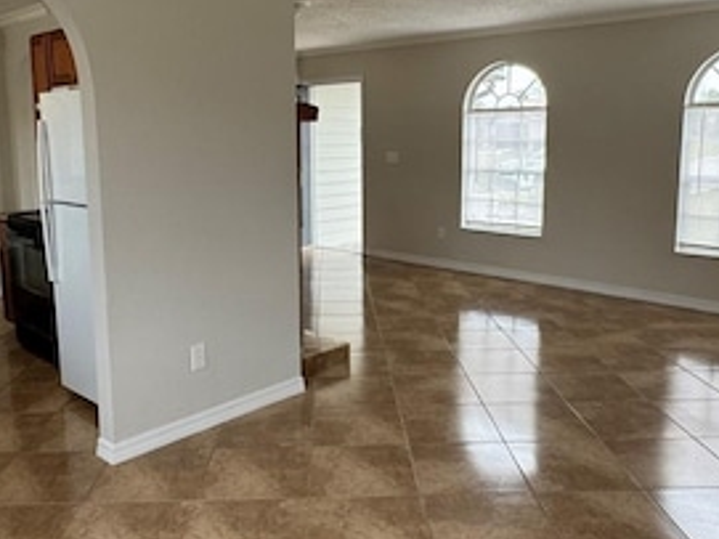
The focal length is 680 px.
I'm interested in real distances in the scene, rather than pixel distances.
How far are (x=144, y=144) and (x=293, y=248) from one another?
1.03m

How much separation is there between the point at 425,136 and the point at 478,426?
440cm

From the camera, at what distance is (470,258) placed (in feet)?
23.5

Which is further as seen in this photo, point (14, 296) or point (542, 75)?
point (542, 75)

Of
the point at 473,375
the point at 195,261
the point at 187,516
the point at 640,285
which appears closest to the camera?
the point at 187,516

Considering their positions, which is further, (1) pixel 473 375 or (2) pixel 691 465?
(1) pixel 473 375

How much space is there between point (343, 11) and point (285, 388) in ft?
10.7

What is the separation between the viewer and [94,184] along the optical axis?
2788 millimetres

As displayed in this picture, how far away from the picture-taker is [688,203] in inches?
223

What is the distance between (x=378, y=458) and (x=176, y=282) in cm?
121

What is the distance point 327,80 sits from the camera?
8.01m

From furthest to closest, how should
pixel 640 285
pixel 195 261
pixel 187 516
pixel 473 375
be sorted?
pixel 640 285 > pixel 473 375 > pixel 195 261 > pixel 187 516

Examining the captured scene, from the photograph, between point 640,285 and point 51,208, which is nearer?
point 51,208

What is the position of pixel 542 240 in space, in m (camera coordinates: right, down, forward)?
(1.75, -0.30, 6.57)

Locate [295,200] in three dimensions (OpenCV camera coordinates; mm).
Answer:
(-342, -377, 3591)

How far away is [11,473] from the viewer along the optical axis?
2.95m

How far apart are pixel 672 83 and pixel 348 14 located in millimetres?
2727

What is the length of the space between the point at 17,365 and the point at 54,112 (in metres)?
1.89

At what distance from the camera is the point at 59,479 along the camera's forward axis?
2904 mm

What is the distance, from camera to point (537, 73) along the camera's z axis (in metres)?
6.34

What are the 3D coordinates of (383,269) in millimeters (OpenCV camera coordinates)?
(248, -24, 7325)

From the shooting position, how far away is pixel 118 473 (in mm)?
2956

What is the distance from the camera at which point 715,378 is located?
4.13 metres
